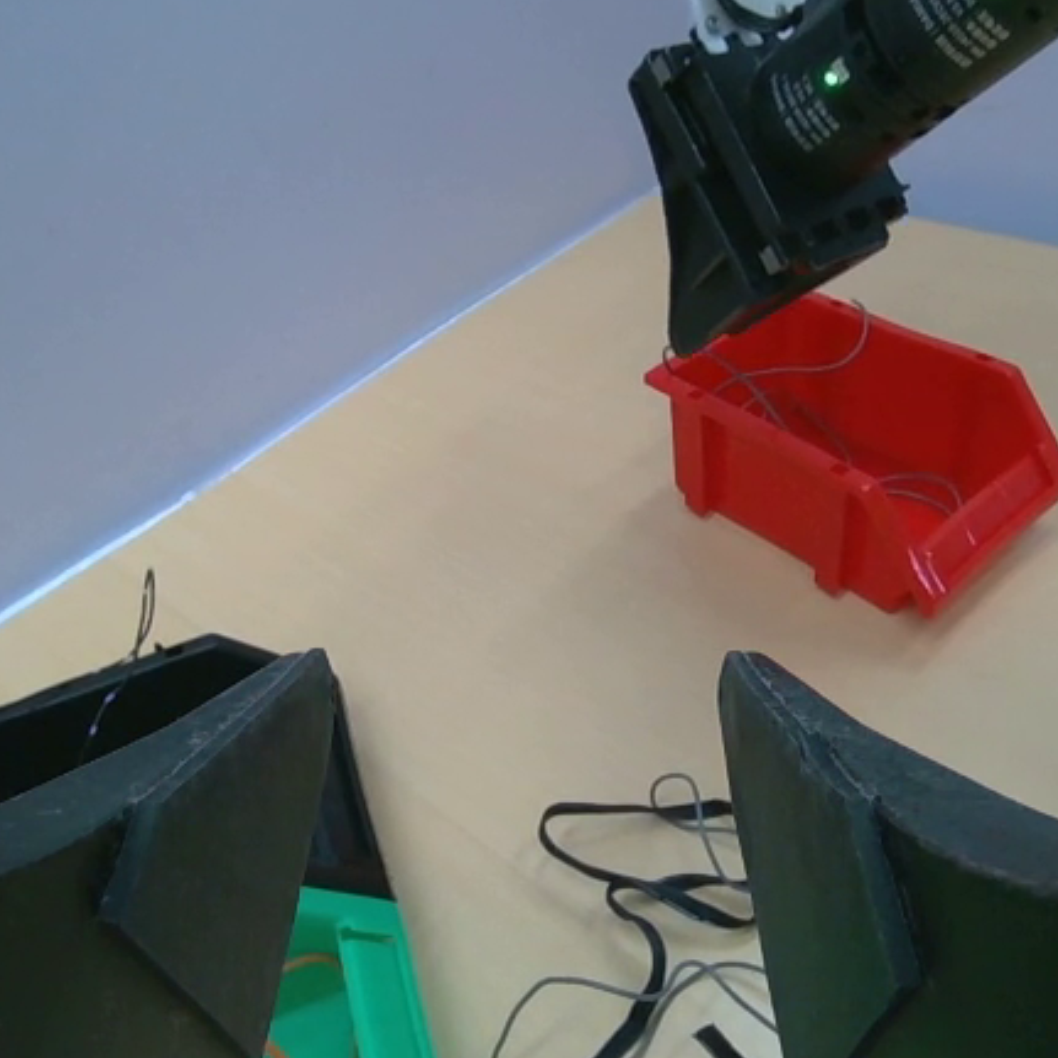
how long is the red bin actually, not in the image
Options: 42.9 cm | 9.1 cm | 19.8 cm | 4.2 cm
19.8 cm
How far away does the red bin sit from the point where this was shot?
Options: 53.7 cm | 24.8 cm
53.7 cm
